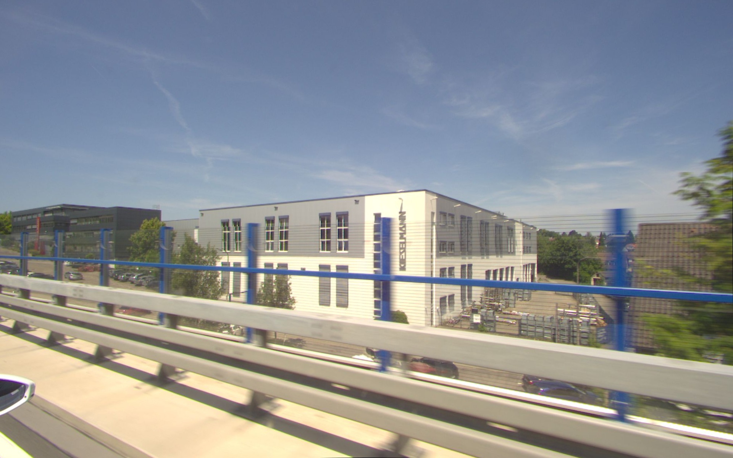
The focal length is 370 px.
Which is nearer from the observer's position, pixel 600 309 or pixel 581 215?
pixel 581 215

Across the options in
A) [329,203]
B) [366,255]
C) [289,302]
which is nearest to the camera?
[289,302]

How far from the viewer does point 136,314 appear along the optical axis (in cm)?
631

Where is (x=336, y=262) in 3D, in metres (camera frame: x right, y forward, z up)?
(-4.16, 51.33, -3.44)

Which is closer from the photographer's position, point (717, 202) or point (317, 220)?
point (717, 202)

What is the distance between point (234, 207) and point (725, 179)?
2518 inches

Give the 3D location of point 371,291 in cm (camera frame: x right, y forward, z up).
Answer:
(56, 4809, -688)

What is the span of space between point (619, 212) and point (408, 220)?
1691 inches

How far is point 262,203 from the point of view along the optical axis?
60.0 metres

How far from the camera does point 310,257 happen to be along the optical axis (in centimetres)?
5388

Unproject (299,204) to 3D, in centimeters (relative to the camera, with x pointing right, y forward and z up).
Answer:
(-1007, 5550, 454)

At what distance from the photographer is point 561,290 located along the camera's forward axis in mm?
2838

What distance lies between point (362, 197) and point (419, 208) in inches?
335

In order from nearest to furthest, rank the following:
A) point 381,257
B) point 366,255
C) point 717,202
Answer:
1. point 381,257
2. point 717,202
3. point 366,255

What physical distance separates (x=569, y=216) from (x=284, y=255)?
5561cm

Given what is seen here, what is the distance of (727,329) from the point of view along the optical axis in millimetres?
6535

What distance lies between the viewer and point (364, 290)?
48.7 meters

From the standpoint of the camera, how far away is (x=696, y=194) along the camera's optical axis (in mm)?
6782

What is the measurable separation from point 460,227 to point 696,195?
4846 centimetres

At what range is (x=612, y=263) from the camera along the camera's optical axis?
2.84 meters

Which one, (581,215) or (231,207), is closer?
(581,215)

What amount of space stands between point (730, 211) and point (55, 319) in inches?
421

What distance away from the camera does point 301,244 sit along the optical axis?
5505cm
